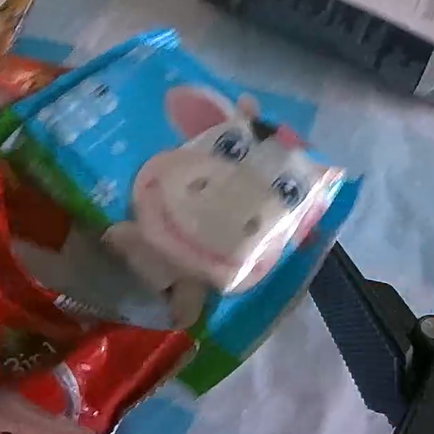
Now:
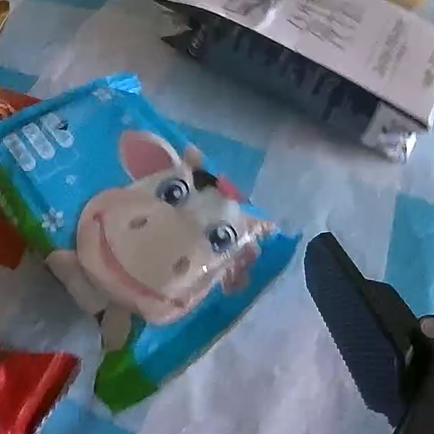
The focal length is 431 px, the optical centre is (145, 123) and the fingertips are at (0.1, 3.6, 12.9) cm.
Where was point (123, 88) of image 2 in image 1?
[163, 44]
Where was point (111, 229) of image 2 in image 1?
[170, 195]
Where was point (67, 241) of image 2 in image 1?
[122, 213]
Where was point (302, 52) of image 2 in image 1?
[349, 0]
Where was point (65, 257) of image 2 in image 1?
[123, 232]
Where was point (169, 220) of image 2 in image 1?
[231, 179]
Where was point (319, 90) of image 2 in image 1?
[368, 39]
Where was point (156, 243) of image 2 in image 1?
[220, 205]
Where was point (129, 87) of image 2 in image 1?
[169, 41]
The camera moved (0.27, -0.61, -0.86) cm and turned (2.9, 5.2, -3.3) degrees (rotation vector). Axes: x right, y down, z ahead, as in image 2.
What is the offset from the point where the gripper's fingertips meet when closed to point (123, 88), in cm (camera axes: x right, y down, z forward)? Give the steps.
Match in image 1: (163, 44)
Lens distortion: too large to triangulate
Depth ≈ 14.9 cm
Right of the camera = (x - centre x) · depth / focal length = (123 - 145) · 14.9 / 431 = -0.8 cm
Down from the camera = (y - centre y) · depth / focal length = (88 - 123) · 14.9 / 431 = -1.2 cm
From the fingertips = (right, down, depth) - fingertips = (-0.8, -1.2, 14.9) - (0.1, 3.6, 12.9) = (-0.9, -4.8, 2.0) cm
If I closed now, would that point be between the fingertips? no
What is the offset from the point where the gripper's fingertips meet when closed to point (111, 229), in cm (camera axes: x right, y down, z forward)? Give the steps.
Match in image 1: (170, 195)
Lens distortion: too large to triangulate
Depth ≈ 11.5 cm
Right of the camera = (x - centre x) · depth / focal length = (111 - 145) · 11.5 / 431 = -0.9 cm
Down from the camera = (y - centre y) · depth / focal length = (229 - 123) · 11.5 / 431 = 2.8 cm
From the fingertips = (right, down, depth) - fingertips = (-0.9, 2.8, 11.5) - (0.1, 3.6, 12.9) = (-1.0, -0.8, -1.4) cm
If I closed now, would that point be between the fingertips? maybe
